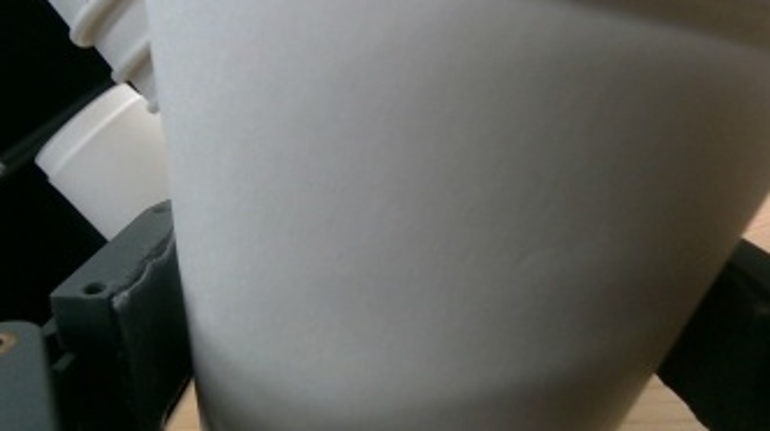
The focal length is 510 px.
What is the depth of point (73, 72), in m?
1.191
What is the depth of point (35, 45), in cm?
113.9
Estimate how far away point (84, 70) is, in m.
1.217
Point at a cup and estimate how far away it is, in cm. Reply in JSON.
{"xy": [460, 202], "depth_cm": 5.0}
